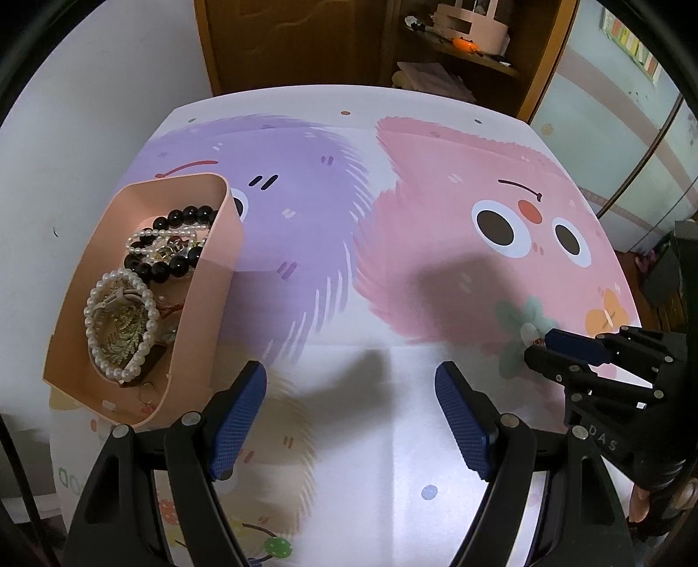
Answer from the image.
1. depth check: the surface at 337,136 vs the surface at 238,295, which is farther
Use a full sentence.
Of the surface at 337,136 and the surface at 238,295, the more remote from the camera is the surface at 337,136.
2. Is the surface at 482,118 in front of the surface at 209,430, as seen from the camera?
no
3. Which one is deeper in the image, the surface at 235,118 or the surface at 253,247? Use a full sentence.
Of the surface at 253,247 and the surface at 235,118, the more remote from the camera is the surface at 235,118.
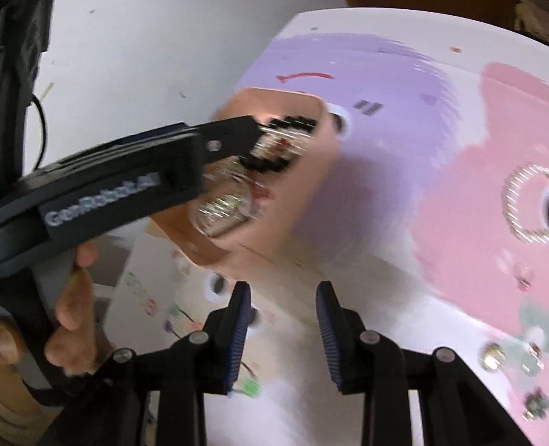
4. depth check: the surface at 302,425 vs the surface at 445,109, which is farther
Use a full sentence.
Of the surface at 302,425 and the surface at 445,109, the more remote from the camera is the surface at 445,109.
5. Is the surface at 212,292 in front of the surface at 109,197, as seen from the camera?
no
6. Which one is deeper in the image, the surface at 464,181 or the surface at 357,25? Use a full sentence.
Of the surface at 357,25 and the surface at 464,181, the more remote from the camera is the surface at 357,25.
